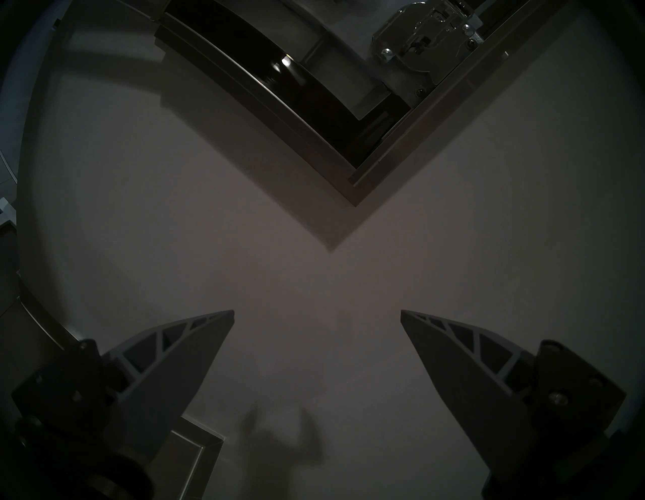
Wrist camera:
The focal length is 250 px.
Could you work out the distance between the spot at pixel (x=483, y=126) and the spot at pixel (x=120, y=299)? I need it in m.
0.682 meters
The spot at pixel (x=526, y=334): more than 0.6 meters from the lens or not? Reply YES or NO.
NO
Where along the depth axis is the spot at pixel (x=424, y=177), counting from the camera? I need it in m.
0.290 meters
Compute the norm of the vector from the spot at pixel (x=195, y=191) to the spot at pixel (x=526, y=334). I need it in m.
0.585 meters
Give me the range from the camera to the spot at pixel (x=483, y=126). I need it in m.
0.253 meters
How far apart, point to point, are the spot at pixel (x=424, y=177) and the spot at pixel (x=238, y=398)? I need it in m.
0.617 meters
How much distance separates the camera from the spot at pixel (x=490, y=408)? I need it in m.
0.056 meters
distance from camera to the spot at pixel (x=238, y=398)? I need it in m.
0.558 meters
